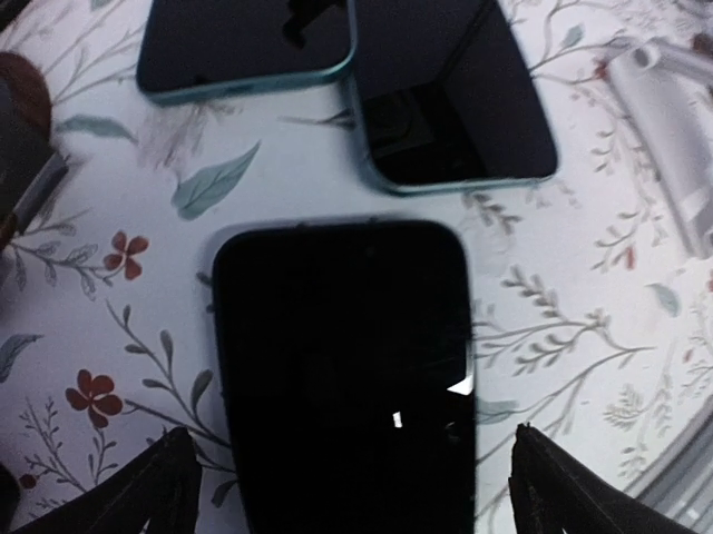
**Straight-line distance, gripper fingertips to the dark phone at x=342, y=322?**
~3.6 centimeters

**In the left-right direction, how far is the black phone at x=451, y=117 from the fingers?**
3.0 centimeters to the right

**how far is the blue phone at x=206, y=49 away from the gripper tips**
~12.5 centimeters

**how far till the fingertips are even with the black phone at x=451, y=117**
~5.6 centimeters

